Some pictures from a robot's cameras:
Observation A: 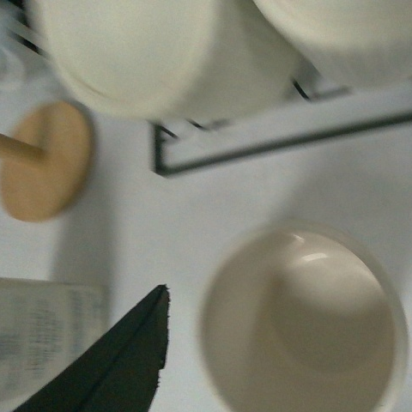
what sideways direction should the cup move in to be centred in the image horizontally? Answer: Left.
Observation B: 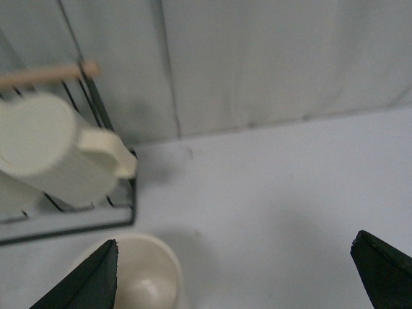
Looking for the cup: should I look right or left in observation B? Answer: Left.
